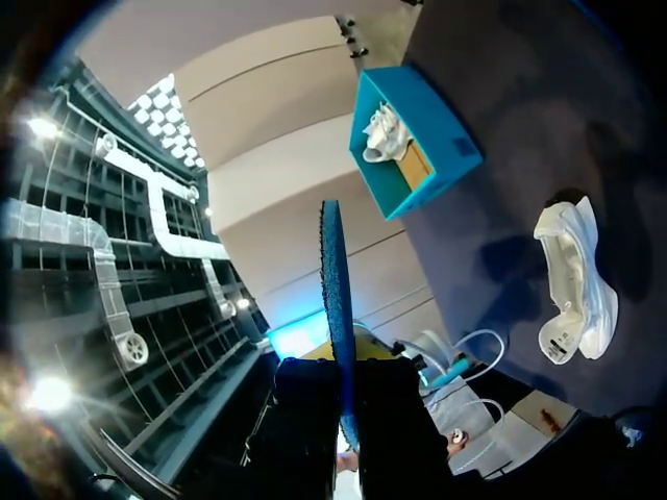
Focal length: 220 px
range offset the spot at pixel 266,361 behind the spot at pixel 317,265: 4.78 m
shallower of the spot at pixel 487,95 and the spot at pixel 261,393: the spot at pixel 487,95
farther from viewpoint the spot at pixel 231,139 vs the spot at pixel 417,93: the spot at pixel 231,139
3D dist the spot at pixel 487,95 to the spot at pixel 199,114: 2.25 m
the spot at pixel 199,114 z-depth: 1.38 m
